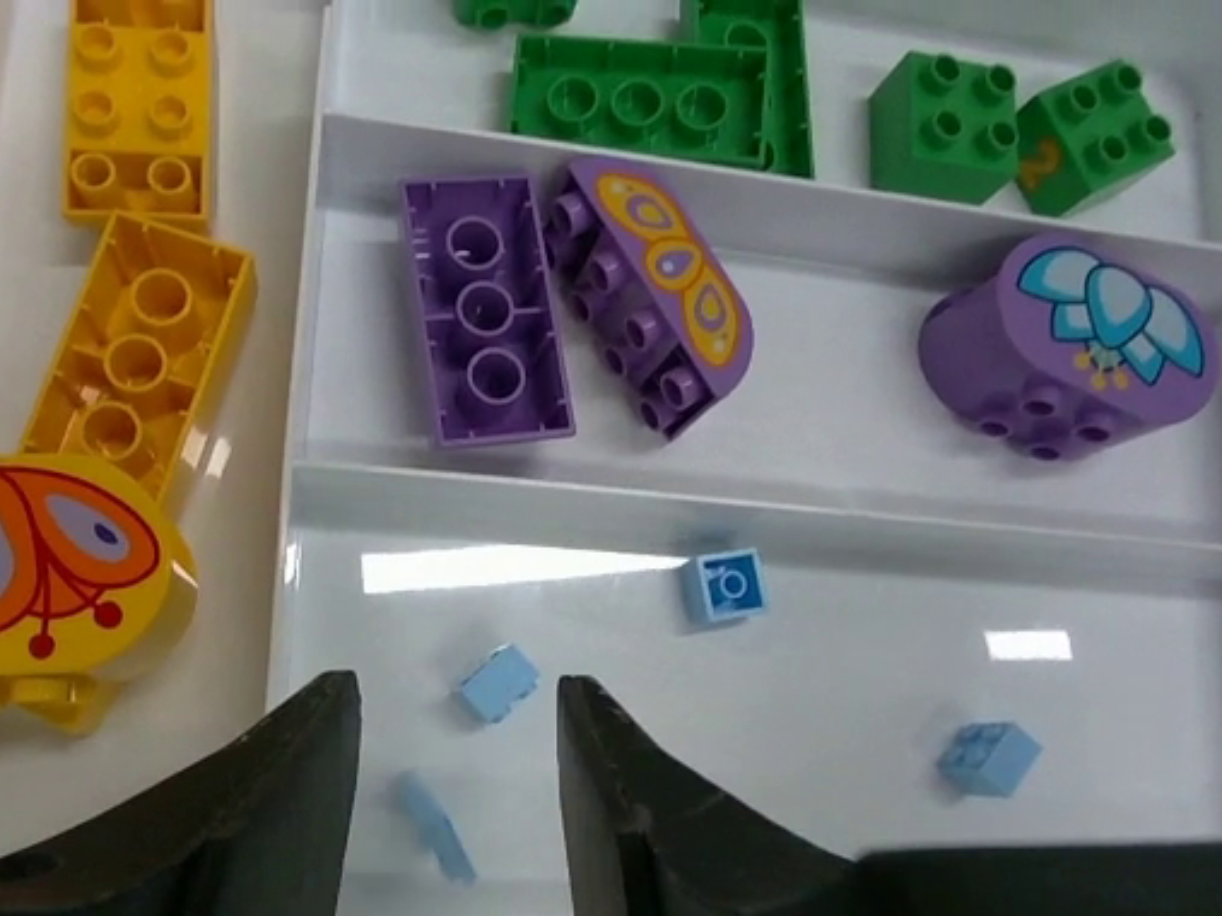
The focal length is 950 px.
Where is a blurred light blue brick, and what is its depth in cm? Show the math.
Position in the image: (435, 828)
Edges: (400, 774), (471, 884)
Apparent size = √((471 − 400)² + (884 − 774)²) = 131 px
Actual size ≈ 3.0 cm
Distance = focal length × actual size ÷ apparent size = 950 × 3.0 ÷ 131 = 21.8 cm
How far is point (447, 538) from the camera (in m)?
0.23
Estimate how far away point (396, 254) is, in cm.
23.4
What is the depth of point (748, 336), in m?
0.21
